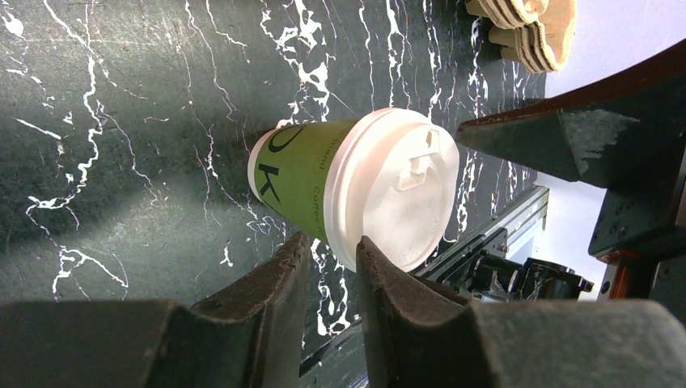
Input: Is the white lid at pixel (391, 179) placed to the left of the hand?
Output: no
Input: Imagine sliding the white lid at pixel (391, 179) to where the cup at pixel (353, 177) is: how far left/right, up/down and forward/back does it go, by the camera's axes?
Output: 0.7 in to the left, 0.0 in up, 0.1 in back
